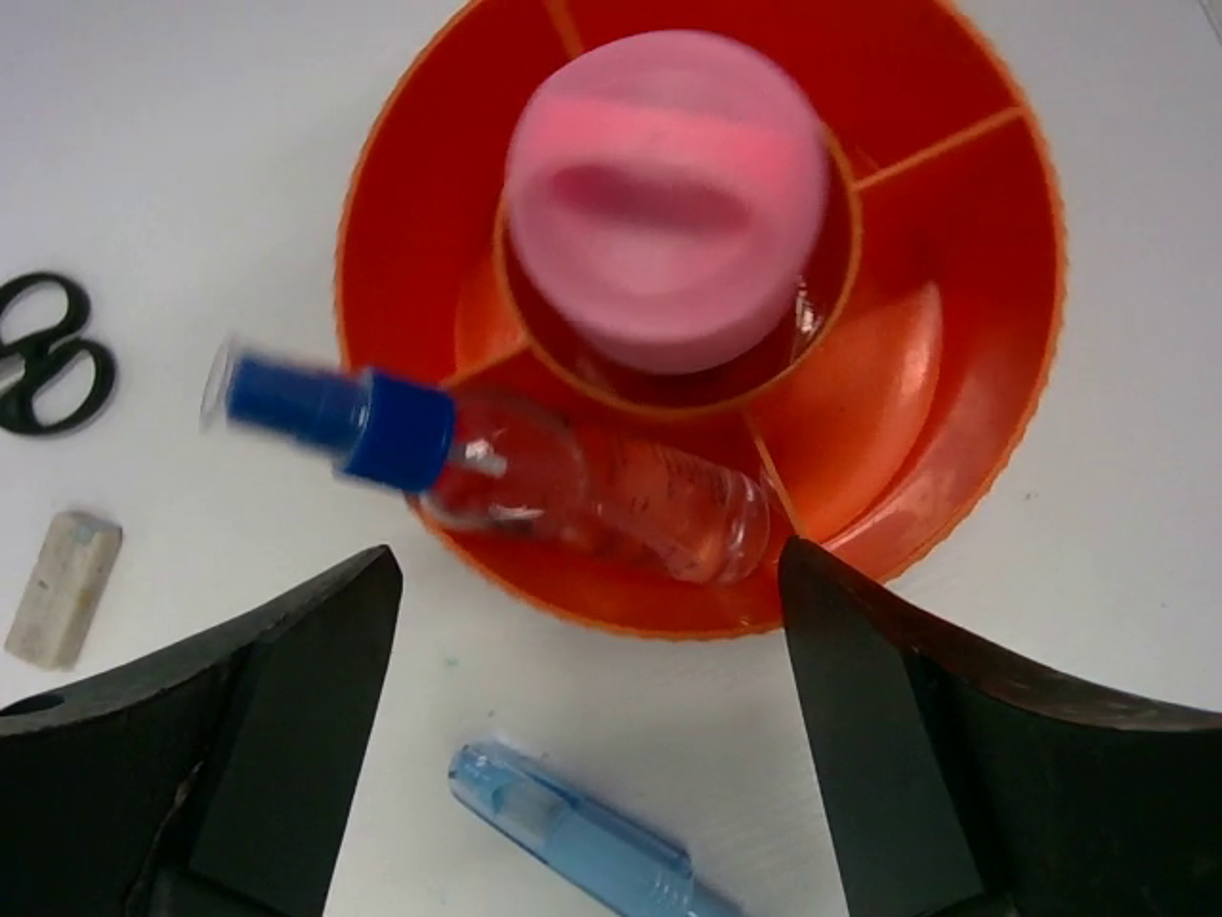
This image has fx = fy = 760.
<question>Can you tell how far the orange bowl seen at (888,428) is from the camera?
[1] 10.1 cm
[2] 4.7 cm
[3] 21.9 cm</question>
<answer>[3] 21.9 cm</answer>
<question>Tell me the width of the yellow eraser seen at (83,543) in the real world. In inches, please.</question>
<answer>0.9 in</answer>
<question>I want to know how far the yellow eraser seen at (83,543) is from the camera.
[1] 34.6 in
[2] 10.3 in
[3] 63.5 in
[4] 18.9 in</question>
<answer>[2] 10.3 in</answer>
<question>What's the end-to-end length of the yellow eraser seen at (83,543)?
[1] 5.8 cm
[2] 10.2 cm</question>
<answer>[1] 5.8 cm</answer>
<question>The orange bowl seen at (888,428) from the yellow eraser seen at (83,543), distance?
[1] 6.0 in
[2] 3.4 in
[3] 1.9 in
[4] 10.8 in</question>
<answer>[4] 10.8 in</answer>
